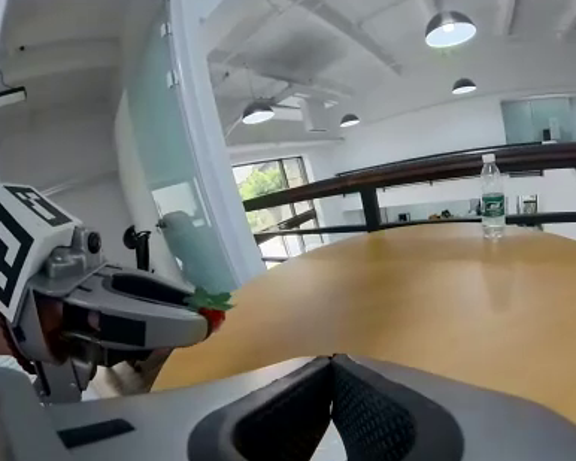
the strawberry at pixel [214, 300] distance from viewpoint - 0.18 m.
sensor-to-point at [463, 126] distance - 4.43 m.
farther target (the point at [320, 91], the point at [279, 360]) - The point at [320, 91].
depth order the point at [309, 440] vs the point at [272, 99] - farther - The point at [272, 99].
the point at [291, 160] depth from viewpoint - 6.32 m.
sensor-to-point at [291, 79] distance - 4.50 m.
